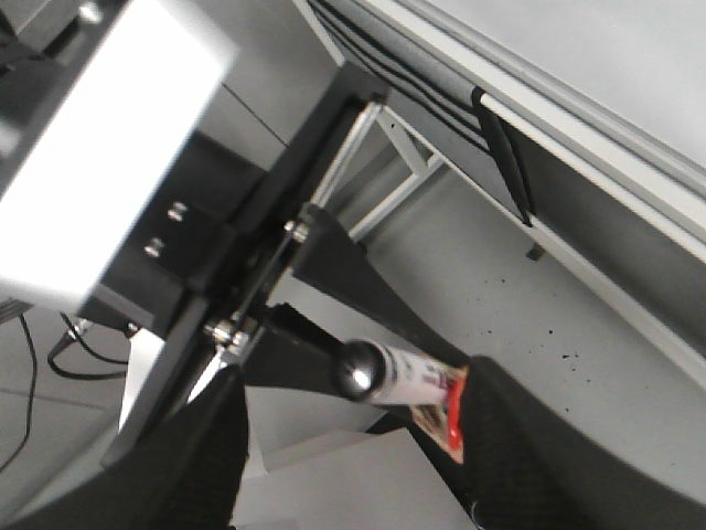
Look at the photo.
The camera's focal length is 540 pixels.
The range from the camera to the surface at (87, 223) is 10.2 cm.
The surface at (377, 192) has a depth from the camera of 142.8 cm.
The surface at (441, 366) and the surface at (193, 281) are 8.5 cm apart.
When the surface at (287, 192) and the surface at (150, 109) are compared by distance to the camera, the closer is the surface at (150, 109).
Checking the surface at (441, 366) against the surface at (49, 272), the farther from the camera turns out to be the surface at (441, 366).
